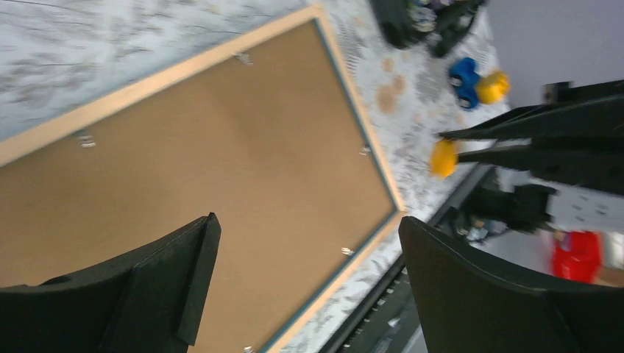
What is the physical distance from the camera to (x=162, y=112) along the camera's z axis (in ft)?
1.006

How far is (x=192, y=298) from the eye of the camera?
117 millimetres

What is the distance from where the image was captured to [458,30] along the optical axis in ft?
1.839

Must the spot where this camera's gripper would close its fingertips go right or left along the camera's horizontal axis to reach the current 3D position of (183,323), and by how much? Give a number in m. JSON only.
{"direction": "left", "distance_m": 0.043}

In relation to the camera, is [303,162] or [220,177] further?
[303,162]

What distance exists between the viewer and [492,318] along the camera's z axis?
7.2cm

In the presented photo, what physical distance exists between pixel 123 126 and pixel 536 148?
33.8 centimetres

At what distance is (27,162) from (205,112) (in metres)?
0.152

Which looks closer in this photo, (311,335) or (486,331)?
(486,331)

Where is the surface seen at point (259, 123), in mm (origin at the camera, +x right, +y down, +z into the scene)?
(-62, -64, 365)

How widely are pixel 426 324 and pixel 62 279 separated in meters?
0.113

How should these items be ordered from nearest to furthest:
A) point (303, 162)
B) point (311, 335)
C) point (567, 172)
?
point (567, 172) < point (303, 162) < point (311, 335)

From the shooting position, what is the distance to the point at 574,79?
68.5cm

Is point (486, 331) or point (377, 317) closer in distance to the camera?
point (486, 331)

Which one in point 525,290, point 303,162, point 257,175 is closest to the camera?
point 525,290

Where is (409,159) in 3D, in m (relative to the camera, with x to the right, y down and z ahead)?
(0.164, -0.034, 0.541)

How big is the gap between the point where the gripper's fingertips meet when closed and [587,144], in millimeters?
183

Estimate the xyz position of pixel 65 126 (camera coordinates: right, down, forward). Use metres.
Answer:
(-0.205, -0.044, 0.258)

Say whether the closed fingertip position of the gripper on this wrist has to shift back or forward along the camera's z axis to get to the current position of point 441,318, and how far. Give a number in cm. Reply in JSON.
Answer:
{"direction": "back", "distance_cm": 4.7}

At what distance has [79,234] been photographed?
0.901 ft

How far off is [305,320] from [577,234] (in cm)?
99.2

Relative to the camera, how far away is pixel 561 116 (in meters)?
0.200

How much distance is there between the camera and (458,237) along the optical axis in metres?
0.626

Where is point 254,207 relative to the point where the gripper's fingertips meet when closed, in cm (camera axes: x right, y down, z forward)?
(-6.6, 1.4, 21.7)

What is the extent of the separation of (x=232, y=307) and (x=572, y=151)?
34.3cm

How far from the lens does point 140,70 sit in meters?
0.302

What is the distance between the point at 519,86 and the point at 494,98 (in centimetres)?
27.9
